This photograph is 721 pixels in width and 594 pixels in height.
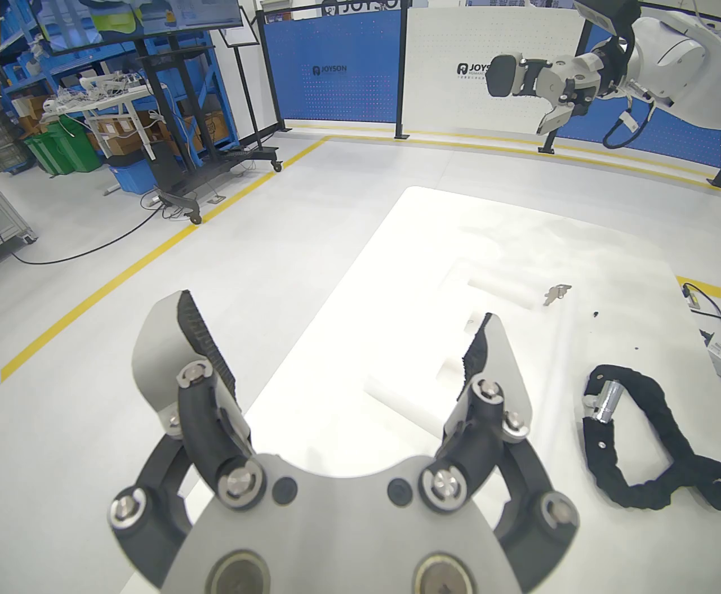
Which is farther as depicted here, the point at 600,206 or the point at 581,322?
the point at 600,206

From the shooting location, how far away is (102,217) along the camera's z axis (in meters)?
2.103

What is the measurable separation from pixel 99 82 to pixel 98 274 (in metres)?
1.537

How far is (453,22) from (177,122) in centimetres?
247.9

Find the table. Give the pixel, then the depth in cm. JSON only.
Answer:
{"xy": [621, 265], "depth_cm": 50.2}

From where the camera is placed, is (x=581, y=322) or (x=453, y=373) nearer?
(x=453, y=373)

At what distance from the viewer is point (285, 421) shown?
0.321 m

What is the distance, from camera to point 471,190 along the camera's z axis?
1.990m

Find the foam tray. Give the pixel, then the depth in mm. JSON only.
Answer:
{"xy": [406, 388], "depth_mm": 312}

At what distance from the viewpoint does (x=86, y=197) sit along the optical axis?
2.462 metres

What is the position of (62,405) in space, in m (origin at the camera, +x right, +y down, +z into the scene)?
(-1.115, 0.408, 0.975)

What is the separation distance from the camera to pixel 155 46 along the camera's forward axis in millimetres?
1714

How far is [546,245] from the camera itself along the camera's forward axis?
21.61 inches

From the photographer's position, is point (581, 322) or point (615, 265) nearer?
point (581, 322)

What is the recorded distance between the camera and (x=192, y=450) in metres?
0.069

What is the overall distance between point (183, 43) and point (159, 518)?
3123 millimetres

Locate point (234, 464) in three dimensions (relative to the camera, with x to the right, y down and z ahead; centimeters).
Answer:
(-2.8, 4.2, 6.7)

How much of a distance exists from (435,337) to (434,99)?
313.7 cm

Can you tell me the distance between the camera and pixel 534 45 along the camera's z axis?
1.990 meters
